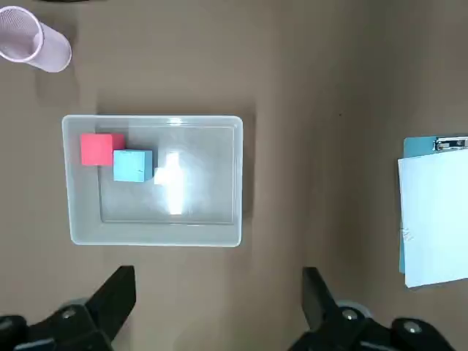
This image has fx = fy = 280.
Suppose the light-blue block at (132, 164) and a cup placed at the exact middle of the image trade positions. Which way does the cup travel, right or left? Answer in JSON.
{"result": "left"}

Splitting the image down the middle and listing items per half, on which half's list, right or left, does the light-blue block at (132, 164) appear? Answer in JSON.
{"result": "left"}

